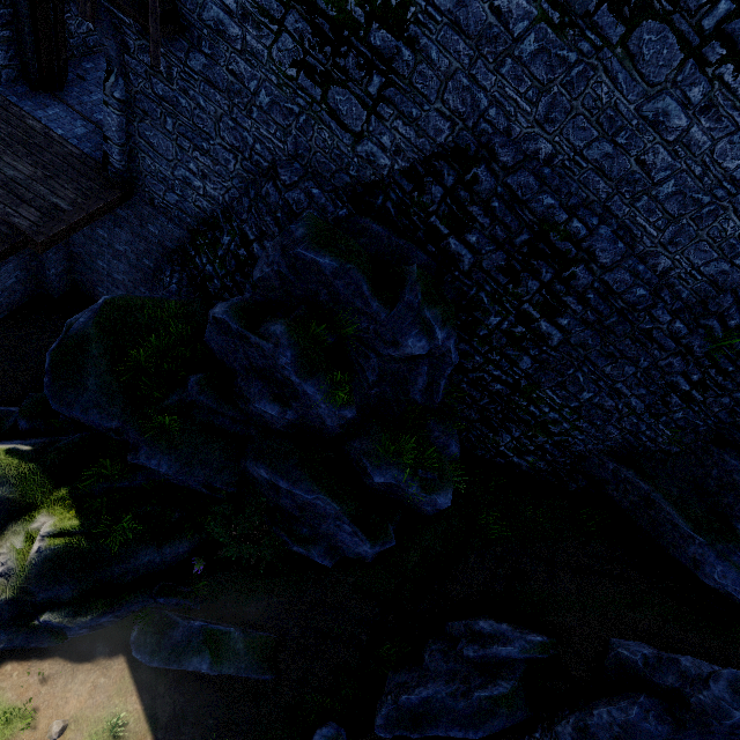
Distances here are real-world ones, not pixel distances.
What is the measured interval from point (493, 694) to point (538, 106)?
1233 cm

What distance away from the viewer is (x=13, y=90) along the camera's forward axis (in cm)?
928

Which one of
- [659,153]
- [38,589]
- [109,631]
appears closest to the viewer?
[659,153]

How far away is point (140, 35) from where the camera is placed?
7344 millimetres

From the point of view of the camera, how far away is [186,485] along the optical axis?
930 centimetres

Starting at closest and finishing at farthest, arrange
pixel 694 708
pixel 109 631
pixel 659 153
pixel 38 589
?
pixel 659 153 → pixel 694 708 → pixel 38 589 → pixel 109 631

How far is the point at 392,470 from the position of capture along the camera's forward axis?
29.4 feet

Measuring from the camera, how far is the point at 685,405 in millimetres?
9297

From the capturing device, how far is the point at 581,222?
7.39 m

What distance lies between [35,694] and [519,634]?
38.6 feet

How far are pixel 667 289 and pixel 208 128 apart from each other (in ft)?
35.2

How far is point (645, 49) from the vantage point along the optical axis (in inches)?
219

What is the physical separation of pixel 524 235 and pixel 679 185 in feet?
8.58

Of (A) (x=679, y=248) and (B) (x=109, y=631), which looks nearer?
(A) (x=679, y=248)

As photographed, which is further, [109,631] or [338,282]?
[109,631]

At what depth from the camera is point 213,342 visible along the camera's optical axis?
891cm

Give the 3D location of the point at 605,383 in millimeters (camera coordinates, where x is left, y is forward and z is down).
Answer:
(-6126, 9633, 346)

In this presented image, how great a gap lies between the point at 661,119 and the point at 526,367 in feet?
17.8

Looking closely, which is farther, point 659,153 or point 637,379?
point 637,379

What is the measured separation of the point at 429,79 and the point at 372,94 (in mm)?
1078

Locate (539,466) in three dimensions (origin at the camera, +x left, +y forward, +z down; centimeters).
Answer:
(-553, 1207, 315)

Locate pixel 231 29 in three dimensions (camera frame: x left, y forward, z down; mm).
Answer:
(2556, 6844, -6298)

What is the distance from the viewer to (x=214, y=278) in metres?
10.2
